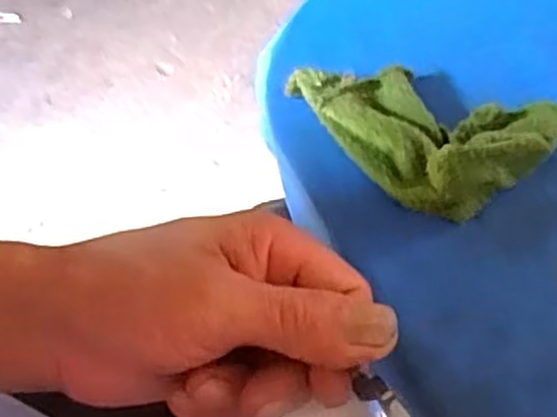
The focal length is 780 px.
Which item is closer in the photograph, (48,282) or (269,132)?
(48,282)

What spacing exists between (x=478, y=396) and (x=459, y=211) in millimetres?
95

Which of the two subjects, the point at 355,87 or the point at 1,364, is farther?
the point at 355,87

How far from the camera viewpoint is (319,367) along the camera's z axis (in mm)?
267

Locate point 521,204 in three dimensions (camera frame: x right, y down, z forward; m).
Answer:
(0.128, -0.002, 0.407)

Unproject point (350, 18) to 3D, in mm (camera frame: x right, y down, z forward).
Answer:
(43, -112, 469)

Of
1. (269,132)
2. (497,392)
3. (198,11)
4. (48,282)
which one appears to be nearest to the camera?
(48,282)

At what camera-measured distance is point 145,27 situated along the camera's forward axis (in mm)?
1334

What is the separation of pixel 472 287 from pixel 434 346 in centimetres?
3.8

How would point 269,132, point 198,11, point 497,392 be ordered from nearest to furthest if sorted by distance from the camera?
point 497,392 < point 269,132 < point 198,11

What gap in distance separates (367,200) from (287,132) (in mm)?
65

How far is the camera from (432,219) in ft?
1.327

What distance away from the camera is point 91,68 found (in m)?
1.293

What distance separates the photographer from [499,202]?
1.341ft

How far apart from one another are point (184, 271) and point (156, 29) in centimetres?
112.5

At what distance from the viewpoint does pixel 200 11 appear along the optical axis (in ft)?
4.457

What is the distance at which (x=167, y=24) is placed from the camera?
133.0 centimetres

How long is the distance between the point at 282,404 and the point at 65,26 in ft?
3.835

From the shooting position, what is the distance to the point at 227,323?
25.3 centimetres

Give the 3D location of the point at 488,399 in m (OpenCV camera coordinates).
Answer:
(0.098, 0.090, 0.358)

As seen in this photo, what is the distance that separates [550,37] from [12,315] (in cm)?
33.4

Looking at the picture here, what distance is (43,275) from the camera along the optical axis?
27.8 cm

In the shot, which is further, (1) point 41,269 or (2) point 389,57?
(2) point 389,57
